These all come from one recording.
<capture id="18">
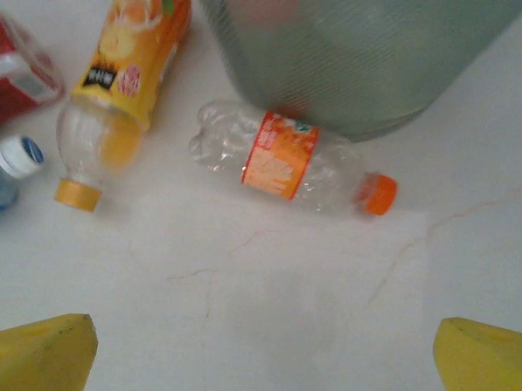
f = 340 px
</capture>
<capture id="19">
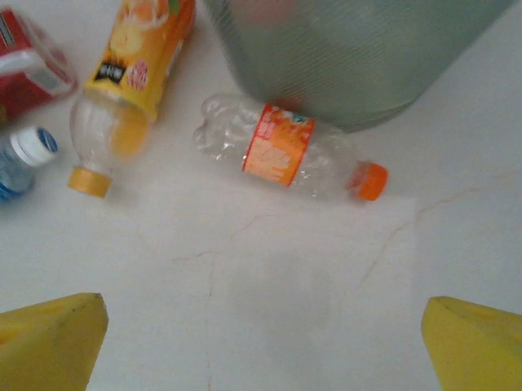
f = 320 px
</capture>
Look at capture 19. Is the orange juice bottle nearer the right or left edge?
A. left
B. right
A.
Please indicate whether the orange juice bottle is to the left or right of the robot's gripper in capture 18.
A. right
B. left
B.
